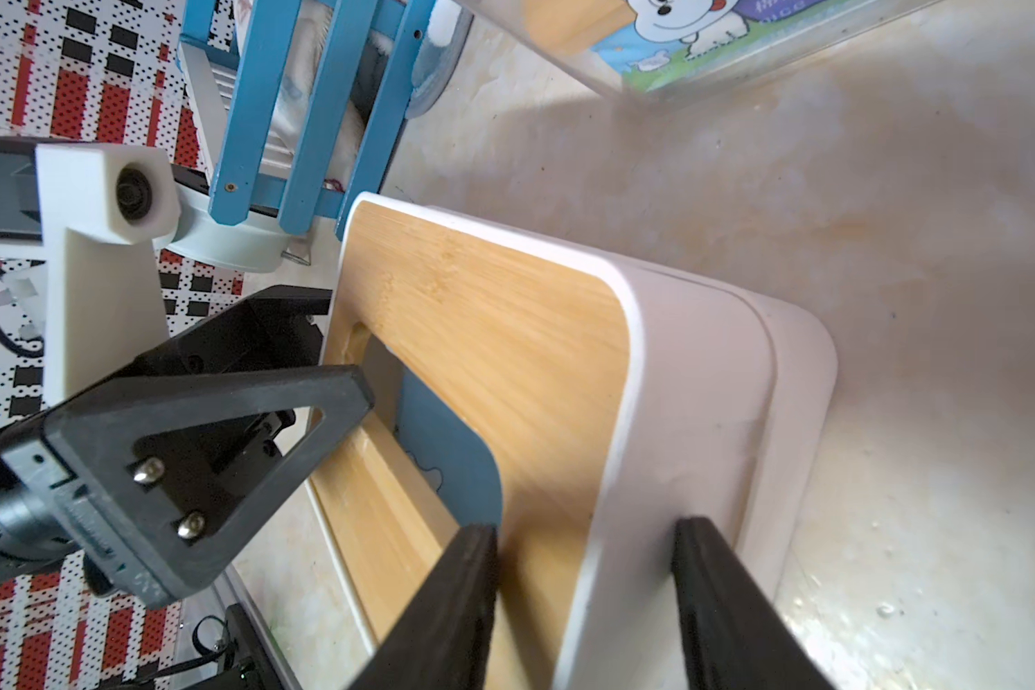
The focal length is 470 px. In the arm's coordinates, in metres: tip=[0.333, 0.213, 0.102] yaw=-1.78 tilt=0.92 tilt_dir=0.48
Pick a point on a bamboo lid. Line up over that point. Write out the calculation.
Bamboo lid: at (487, 316)
Going straight down, the gripper lands at: (583, 558)
Offset right in the picture ≈ -0.023 m
Offset up in the picture ≈ 0.048 m
Picture right, in the arm's axes = (cos(yaw), sin(yaw)) = (cos(-1.78), sin(-1.78)) = (-0.208, -0.978)
Picture up, in the arm's axes = (-sin(yaw), cos(yaw)) = (0.978, -0.208)
Move = offset right × picture right + offset up × picture up = -0.023 × (-0.208, -0.978) + 0.048 × (0.978, -0.208) = (0.052, 0.013) m
Goal = tip + move = (0.333, 0.213) + (0.052, 0.013) = (0.385, 0.226) m
Distance to move = √(0.052² + 0.013²) = 0.054 m
Already lined up (within 0.02 m)? 0.054 ≥ 0.02, so no
